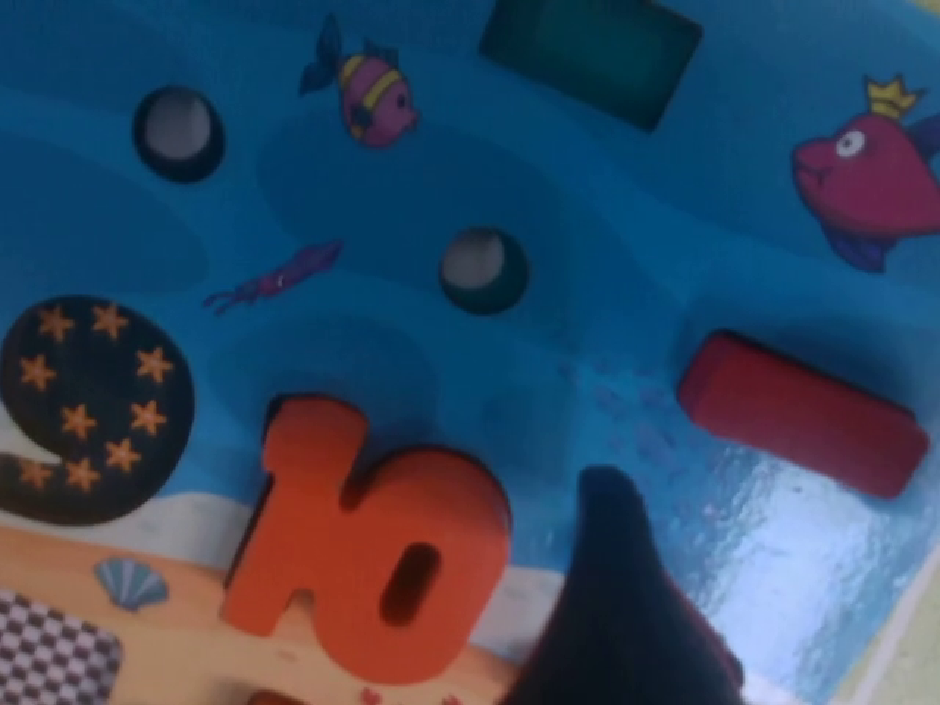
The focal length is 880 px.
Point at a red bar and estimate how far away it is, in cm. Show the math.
Position in the image: (801, 411)
Endpoints: (688, 369), (917, 467)
Size in pixels = √((917 − 688)² + (467 − 369)²) = 249 px
Actual size ≈ 3.5 cm
Depth = focal length × actual size / size in pixels = 880 × 3.5 / 249 = 12.4 cm
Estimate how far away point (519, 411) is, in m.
0.14
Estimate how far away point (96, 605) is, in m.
0.16
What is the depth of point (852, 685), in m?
0.15
